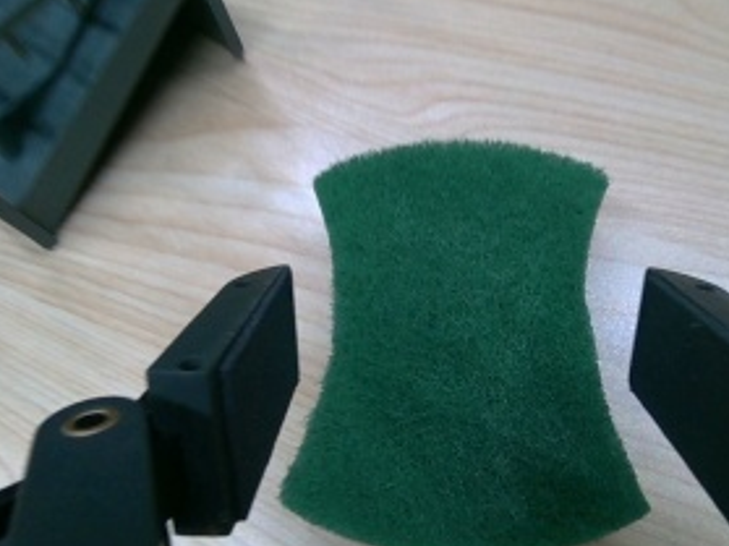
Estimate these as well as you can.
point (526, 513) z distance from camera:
4.3 inches
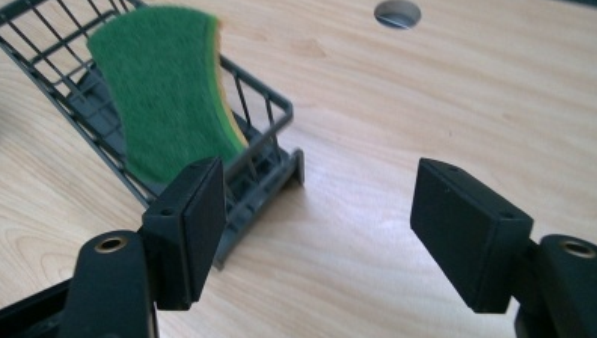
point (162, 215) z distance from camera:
2.7 inches
